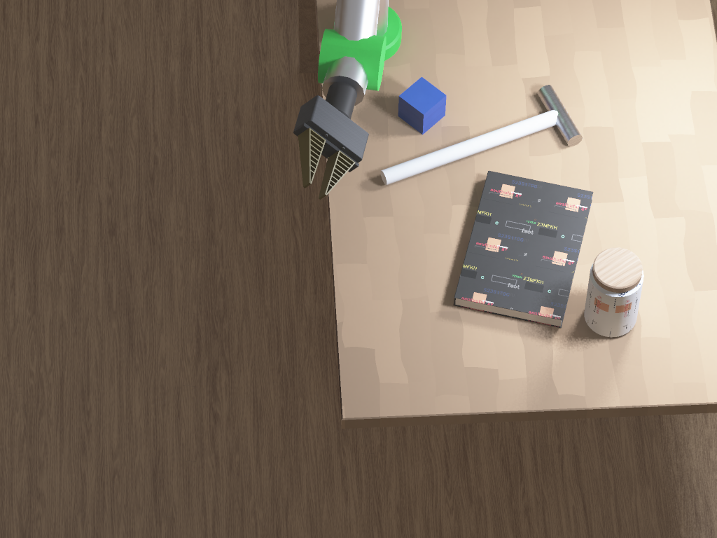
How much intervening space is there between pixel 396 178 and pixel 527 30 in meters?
0.383

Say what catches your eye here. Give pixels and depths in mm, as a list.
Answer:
- block (421, 105): 4578 mm
- jar (614, 292): 4301 mm

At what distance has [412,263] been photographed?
14.675ft

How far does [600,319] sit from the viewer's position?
4.364 meters

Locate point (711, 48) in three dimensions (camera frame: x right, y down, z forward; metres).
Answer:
(0.580, -0.362, 4.718)

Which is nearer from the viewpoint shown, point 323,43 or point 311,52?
point 323,43

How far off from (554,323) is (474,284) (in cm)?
13.7

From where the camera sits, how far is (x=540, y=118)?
15.097ft

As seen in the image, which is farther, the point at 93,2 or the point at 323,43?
the point at 93,2

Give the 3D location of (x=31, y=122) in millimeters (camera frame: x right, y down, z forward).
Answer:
(-636, -286, 5596)

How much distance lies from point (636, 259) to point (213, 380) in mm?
1195

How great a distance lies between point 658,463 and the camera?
518.5 cm

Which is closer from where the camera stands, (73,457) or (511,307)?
(511,307)

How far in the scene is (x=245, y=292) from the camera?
5.381m

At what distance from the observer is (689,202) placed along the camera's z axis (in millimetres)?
4544

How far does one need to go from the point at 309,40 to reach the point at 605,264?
142.7cm

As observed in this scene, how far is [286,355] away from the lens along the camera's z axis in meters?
5.304

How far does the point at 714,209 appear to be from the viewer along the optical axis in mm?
4537
